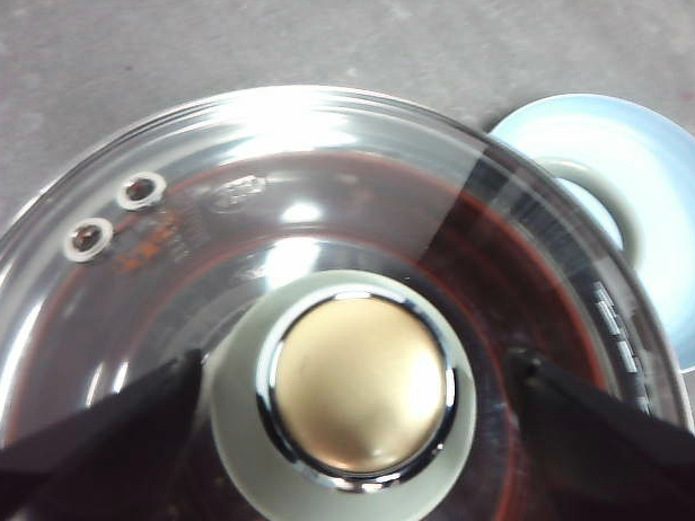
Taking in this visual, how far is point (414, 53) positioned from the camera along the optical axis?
401 mm

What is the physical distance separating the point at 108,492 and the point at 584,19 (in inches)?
19.06

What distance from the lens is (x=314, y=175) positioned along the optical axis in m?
0.214

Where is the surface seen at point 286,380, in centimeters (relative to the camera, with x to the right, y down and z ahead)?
(-1.4, 2.7, 11.5)

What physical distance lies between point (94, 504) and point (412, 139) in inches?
6.72

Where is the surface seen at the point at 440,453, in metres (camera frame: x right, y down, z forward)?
(0.024, 0.049, 0.131)

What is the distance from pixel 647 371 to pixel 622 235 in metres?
0.200

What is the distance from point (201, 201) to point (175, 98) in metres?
0.198

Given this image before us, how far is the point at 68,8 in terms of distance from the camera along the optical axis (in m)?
0.383

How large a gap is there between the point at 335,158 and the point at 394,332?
4.37 inches

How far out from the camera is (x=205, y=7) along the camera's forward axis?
39.5 cm

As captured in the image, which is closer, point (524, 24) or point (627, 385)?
point (627, 385)

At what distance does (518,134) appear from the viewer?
1.229ft

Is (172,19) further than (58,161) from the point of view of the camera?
Yes

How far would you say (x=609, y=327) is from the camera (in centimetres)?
19.8

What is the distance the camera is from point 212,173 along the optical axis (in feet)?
0.652

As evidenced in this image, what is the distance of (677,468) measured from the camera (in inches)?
2.94

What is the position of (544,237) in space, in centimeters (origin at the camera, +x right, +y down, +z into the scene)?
(8.1, -1.0, 21.1)

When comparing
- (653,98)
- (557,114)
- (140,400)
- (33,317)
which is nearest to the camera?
(140,400)

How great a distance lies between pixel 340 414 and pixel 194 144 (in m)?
0.127

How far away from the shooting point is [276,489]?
0.126 m

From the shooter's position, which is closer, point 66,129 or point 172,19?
point 66,129

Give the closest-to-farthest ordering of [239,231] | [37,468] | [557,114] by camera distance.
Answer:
[37,468] → [239,231] → [557,114]
